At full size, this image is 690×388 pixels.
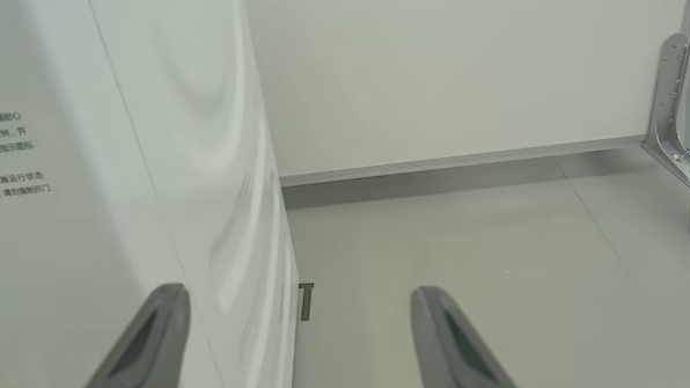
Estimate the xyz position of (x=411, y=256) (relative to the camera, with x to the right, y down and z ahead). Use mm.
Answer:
(99, 100, 919)

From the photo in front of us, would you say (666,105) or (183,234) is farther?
(666,105)

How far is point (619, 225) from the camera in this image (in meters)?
0.931

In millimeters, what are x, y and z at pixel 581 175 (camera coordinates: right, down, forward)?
(415, -28, 1094)

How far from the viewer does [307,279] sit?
2.946ft

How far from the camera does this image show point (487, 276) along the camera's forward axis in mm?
850

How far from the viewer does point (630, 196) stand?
1003 millimetres

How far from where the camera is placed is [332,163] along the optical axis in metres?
1.000

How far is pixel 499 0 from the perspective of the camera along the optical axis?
900 mm

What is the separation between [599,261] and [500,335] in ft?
0.718

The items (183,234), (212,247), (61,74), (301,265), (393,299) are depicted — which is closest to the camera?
(61,74)

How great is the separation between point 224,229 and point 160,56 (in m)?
0.147

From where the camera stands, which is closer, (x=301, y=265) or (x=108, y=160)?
(x=108, y=160)

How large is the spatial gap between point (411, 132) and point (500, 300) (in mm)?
325

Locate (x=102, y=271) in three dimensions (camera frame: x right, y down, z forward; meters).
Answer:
(-0.114, 0.035, 0.251)

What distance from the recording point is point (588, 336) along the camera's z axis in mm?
716

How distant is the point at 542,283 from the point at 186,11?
0.617 meters

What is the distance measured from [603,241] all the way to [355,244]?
0.374 m

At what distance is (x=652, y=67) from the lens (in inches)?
37.77

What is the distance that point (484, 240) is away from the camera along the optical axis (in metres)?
0.936

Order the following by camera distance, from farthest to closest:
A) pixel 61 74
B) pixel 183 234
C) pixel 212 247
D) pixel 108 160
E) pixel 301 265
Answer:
pixel 301 265, pixel 212 247, pixel 183 234, pixel 108 160, pixel 61 74

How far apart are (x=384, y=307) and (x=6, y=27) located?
26.44 inches

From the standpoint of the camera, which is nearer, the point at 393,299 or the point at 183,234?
the point at 183,234
